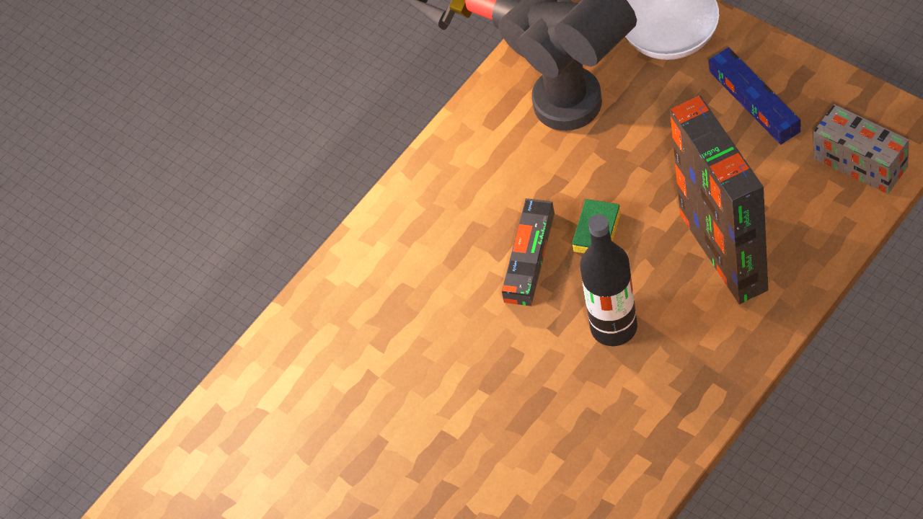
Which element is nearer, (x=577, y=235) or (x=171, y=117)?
(x=577, y=235)

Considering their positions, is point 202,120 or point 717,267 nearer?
point 717,267

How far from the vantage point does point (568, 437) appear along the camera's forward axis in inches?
151.70

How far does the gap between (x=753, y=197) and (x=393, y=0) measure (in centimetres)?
172.1

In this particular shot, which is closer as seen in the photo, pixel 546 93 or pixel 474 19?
pixel 546 93

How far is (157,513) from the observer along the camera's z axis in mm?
3874

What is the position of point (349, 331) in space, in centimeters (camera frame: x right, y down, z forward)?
(-18.3, 11.7, 401.2)

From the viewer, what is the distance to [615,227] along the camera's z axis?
4.04 m

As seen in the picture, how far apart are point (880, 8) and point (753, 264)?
4.566 feet

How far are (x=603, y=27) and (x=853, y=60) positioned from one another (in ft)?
4.22

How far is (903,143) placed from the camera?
3974mm

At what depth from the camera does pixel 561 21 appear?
3894 millimetres

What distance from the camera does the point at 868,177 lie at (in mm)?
4017

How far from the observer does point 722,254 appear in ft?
12.80

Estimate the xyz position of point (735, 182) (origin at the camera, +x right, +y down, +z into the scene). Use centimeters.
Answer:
(41.2, -11.6, 371.4)

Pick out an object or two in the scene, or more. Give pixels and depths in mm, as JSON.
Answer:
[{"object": "box", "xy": [720, 199], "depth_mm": 3756}]

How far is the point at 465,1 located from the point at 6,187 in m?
1.37

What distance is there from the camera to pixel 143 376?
15.861ft
